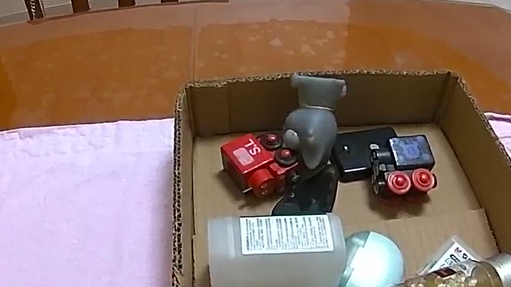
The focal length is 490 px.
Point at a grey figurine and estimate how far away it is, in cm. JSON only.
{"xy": [310, 131], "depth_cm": 36.5}
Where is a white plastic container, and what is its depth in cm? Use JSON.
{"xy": [262, 258], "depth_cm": 28.5}
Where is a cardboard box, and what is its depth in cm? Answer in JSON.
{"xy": [481, 201], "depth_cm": 37.2}
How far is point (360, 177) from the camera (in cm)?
40.1
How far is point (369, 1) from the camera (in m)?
0.620
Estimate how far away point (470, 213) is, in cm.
36.7
